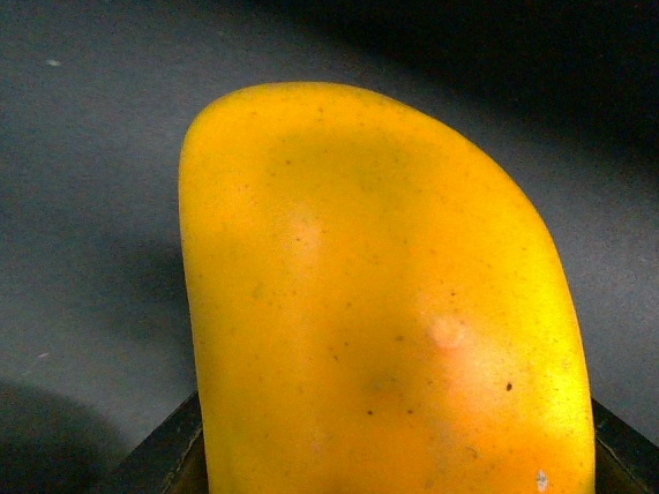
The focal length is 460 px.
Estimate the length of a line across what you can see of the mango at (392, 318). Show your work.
Physical size ≈ 6.0 cm
Opposite edges: (192, 336), (573, 302)
Size in pixels = √((573 − 192)² + (336 − 302)²) = 383 px
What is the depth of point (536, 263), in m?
0.068
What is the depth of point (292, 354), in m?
0.061
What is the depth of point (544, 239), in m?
0.071
